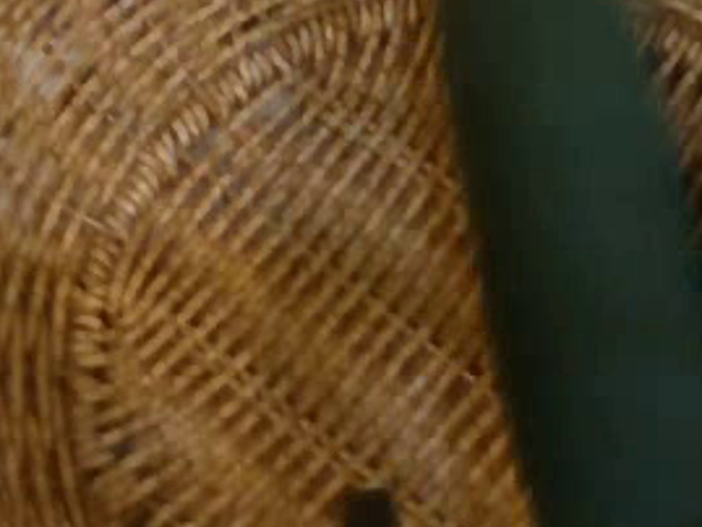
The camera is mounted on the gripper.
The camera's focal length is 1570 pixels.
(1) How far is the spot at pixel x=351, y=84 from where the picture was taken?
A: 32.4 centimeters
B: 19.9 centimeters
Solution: A
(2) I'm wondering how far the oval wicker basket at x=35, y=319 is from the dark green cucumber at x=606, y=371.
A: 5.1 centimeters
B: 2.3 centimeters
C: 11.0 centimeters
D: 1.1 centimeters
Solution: C
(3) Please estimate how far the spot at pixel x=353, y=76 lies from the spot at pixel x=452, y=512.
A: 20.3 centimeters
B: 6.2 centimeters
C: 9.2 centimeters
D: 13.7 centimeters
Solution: C
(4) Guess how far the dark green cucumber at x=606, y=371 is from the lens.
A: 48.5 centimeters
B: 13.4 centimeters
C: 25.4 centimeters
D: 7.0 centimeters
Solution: C
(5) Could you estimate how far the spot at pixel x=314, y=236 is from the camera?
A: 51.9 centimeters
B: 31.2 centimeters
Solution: B
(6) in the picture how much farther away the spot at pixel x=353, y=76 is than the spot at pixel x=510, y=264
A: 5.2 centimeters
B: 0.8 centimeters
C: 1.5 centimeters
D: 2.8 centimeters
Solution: A
